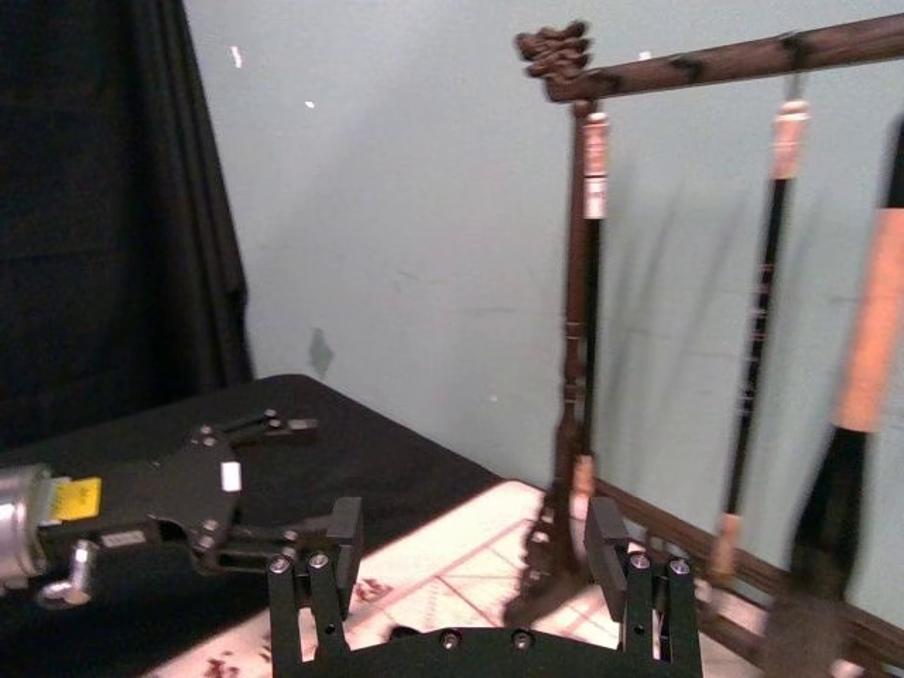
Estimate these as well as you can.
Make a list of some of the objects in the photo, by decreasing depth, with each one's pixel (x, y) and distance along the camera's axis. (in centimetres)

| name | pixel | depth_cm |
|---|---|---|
| black curtain | [122, 278] | 82.0 |
| dark wooden brush stand | [552, 571] | 36.7 |
| calligraphy brush | [596, 126] | 25.9 |
| calligraphy brush | [788, 125] | 20.6 |

